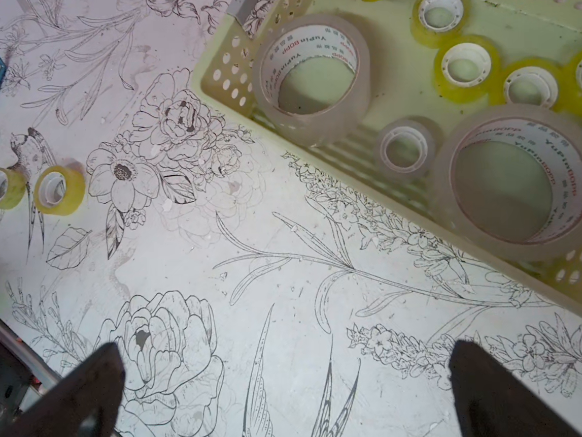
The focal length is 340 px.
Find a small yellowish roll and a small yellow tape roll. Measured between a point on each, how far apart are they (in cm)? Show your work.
Small yellowish roll: pixel (467, 69), depth ≈ 28.6 cm
Small yellow tape roll: pixel (58, 194), depth ≈ 37.2 cm
Offset across the image ≈ 41.3 cm
Depth offset = 37.2 - 28.6 = 8.6 cm
Straight-line distance = √(offset across the image² + depth offset²) = √(41.3² + 8.6²) = 42.2 cm
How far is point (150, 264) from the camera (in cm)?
32.9
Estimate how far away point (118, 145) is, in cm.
36.7
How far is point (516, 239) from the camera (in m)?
0.252
